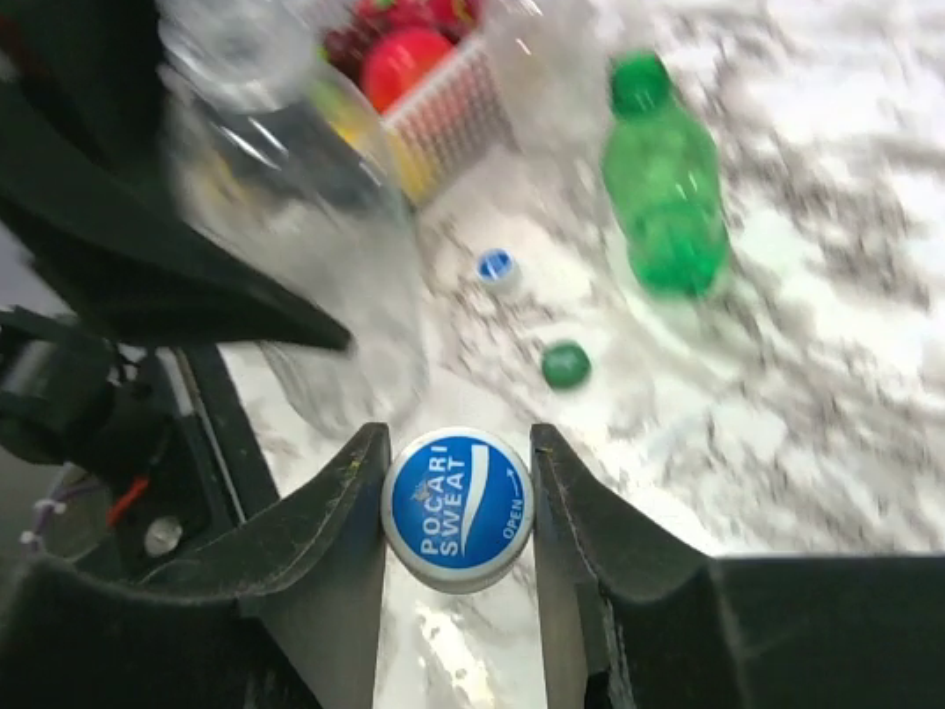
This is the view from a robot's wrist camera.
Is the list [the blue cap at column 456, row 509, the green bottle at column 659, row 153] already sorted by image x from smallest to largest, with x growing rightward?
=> Yes
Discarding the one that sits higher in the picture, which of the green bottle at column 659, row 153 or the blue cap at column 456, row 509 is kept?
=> The blue cap
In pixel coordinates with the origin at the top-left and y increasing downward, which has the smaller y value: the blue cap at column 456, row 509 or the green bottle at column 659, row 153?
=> The green bottle
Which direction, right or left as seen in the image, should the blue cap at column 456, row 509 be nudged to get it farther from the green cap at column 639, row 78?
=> Left
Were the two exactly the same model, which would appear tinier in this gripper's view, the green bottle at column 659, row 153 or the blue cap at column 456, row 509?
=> The green bottle
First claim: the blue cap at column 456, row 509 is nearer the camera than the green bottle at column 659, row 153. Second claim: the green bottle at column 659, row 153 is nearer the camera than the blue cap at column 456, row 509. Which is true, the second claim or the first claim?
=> The first claim
